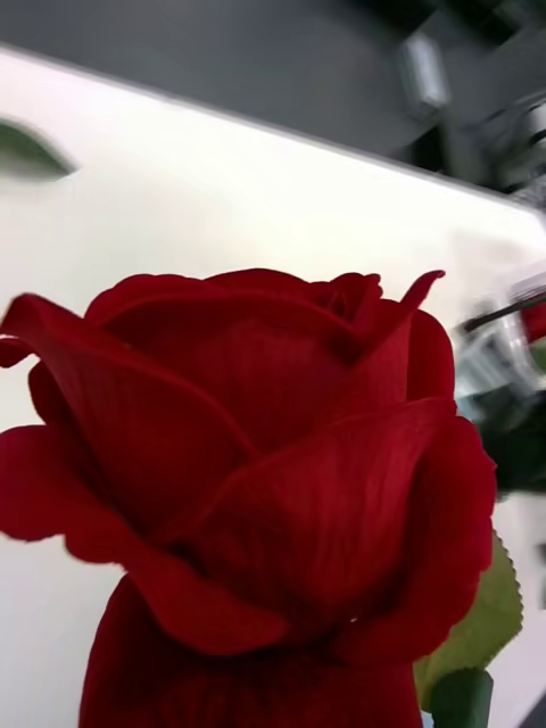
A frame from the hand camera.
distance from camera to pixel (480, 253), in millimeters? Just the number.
725

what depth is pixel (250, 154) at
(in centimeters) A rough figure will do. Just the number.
47

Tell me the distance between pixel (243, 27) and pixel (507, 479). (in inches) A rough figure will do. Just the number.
79

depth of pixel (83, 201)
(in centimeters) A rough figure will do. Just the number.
35

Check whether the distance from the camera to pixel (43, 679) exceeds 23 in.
no

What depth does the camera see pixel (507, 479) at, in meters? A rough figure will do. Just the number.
0.34

